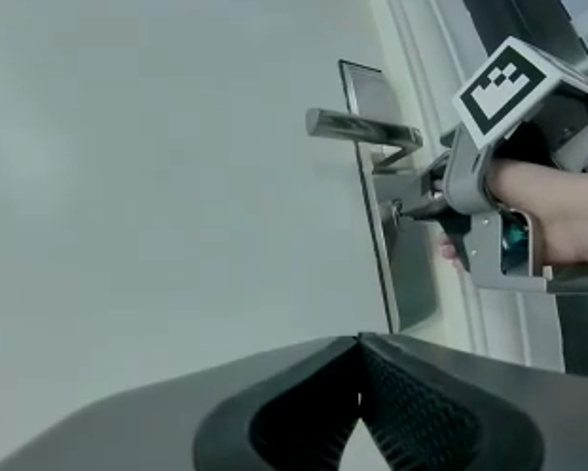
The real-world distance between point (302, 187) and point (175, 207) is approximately 0.12 m.
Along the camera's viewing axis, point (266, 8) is 0.29 m out.
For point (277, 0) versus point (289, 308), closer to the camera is point (289, 308).
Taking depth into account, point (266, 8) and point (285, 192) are 0.23 m apart.
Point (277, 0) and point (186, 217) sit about 0.29 m from each other.
